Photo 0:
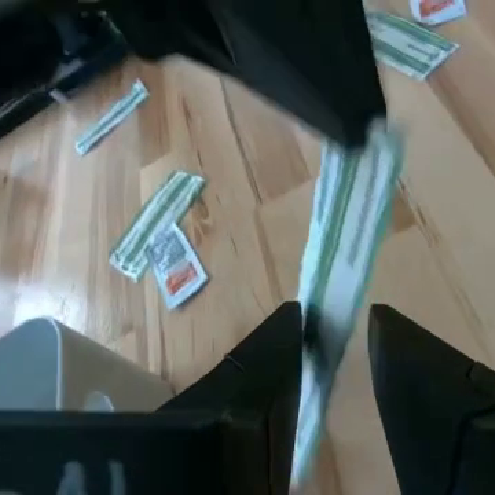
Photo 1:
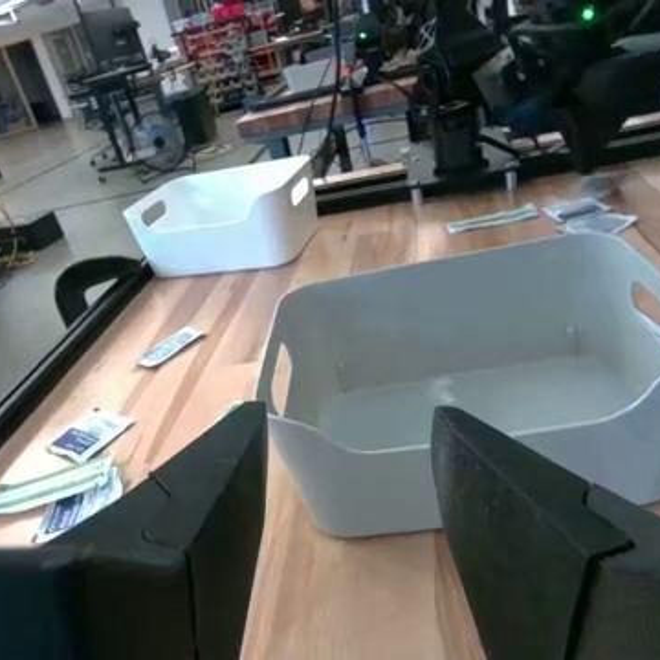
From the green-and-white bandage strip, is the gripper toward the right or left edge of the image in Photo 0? Right
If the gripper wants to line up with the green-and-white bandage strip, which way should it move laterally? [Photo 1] Left
